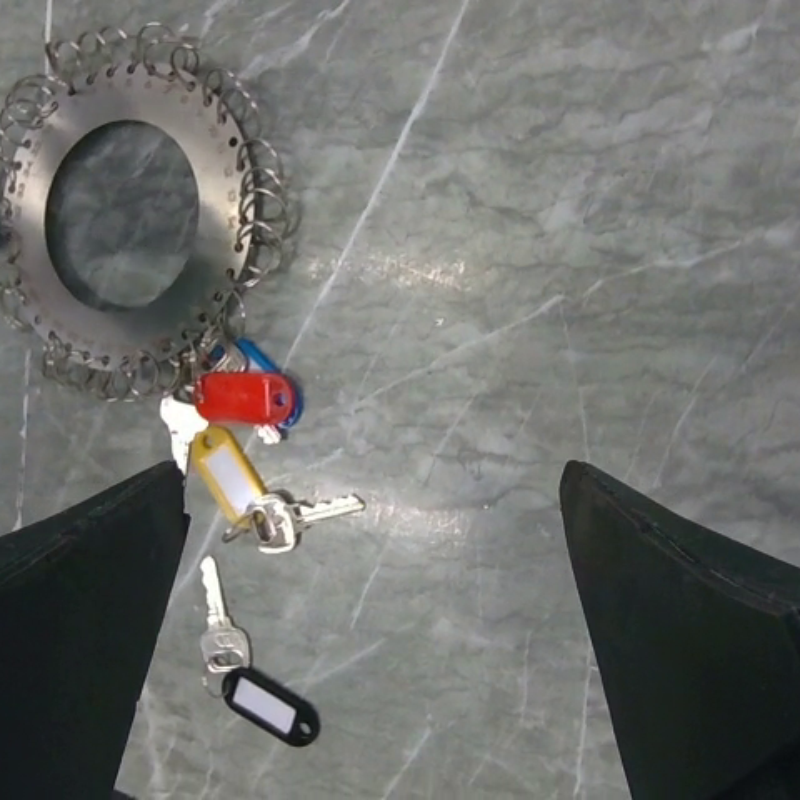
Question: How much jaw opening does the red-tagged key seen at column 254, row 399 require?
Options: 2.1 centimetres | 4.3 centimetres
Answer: 2.1 centimetres

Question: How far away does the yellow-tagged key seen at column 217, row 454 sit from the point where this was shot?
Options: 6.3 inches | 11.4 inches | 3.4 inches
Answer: 11.4 inches

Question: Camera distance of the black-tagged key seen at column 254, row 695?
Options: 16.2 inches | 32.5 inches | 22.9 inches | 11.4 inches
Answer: 11.4 inches

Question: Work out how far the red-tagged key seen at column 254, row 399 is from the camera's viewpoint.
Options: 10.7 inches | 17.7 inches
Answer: 10.7 inches

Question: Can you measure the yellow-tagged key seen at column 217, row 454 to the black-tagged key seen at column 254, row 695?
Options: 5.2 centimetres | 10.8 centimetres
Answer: 10.8 centimetres

